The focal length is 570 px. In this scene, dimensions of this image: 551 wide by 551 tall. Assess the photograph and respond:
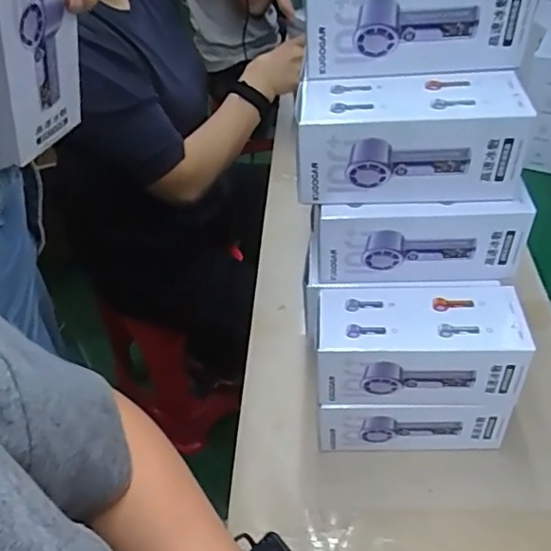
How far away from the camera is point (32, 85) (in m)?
0.407

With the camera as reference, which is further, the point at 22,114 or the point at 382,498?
the point at 382,498

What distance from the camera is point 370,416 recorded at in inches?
19.15

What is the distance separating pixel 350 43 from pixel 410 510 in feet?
1.252

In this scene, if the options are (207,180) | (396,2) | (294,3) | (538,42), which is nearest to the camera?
(396,2)

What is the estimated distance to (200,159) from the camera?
1.086 meters

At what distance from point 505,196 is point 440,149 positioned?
0.231ft

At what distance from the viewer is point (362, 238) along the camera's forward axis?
0.455 meters

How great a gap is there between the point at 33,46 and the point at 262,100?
56.8 centimetres

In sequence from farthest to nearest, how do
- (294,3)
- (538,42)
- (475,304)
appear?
(294,3) → (538,42) → (475,304)

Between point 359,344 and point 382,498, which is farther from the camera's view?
point 382,498

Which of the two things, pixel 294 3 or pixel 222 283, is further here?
pixel 222 283

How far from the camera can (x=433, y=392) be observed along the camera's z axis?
46.1cm

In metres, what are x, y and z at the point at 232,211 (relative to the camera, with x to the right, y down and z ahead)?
(-0.085, -0.129, 1.147)

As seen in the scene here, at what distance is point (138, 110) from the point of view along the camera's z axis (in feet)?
2.629

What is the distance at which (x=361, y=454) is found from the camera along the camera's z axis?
52.1 cm

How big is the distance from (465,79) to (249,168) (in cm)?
65.3

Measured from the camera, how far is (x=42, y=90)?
1.374 ft

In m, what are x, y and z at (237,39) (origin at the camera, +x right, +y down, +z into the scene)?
(-0.106, -0.660, 1.625)

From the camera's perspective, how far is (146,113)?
2.648 feet

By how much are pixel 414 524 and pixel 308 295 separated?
0.213 m

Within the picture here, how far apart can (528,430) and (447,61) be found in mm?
335

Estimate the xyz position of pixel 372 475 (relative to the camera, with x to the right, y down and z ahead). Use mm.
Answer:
(87, 181, 503)
